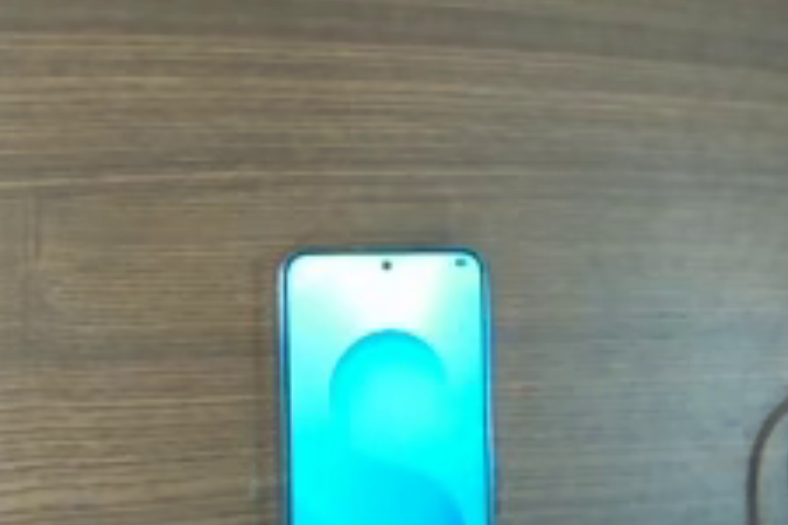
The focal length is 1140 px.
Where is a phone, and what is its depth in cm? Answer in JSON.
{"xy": [386, 306], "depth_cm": 36.6}
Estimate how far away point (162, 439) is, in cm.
34.9
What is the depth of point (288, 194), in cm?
36.7
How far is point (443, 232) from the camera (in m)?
0.385
